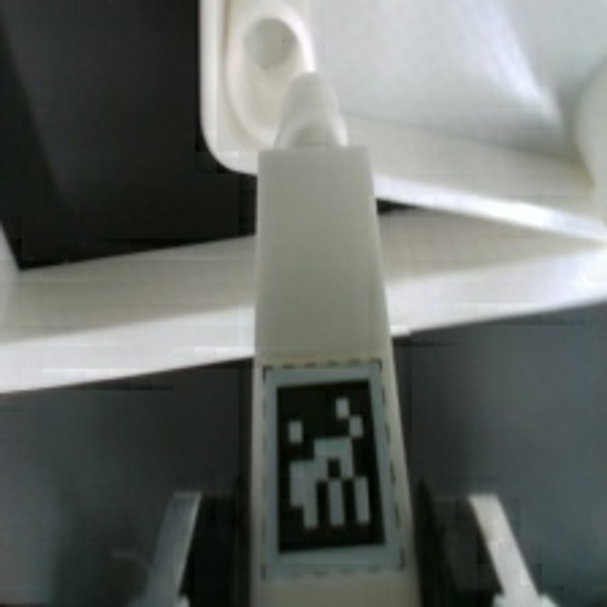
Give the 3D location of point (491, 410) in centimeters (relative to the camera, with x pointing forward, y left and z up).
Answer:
(30.3, -13.0, -4.4)

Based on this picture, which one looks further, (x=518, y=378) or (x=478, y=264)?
(x=518, y=378)

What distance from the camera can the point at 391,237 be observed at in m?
0.22

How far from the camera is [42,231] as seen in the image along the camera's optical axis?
0.22m

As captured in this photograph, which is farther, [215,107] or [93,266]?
[93,266]

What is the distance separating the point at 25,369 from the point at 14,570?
203mm

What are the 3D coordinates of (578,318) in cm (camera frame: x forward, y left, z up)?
(27.1, -17.1, -0.7)

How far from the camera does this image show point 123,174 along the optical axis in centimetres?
20.8

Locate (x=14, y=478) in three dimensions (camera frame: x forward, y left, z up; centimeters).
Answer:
(30.1, 20.6, -7.1)

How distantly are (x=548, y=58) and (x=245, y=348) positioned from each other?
0.16 m

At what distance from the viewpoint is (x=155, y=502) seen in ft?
1.06

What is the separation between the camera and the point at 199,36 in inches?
7.20

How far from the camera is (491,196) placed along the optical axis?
20.4 cm

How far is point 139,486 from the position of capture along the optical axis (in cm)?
31.5

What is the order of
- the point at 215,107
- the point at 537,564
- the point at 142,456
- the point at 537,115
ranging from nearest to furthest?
1. the point at 215,107
2. the point at 537,115
3. the point at 142,456
4. the point at 537,564

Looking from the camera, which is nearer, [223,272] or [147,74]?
[147,74]

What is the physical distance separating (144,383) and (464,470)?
23.7cm

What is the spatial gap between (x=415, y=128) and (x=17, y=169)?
0.19 metres

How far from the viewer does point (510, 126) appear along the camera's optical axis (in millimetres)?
206

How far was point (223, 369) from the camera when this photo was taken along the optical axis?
270mm

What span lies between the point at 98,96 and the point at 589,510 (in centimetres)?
41.3

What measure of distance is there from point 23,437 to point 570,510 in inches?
16.76

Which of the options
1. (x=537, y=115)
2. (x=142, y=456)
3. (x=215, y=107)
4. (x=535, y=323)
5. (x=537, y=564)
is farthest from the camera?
(x=537, y=564)
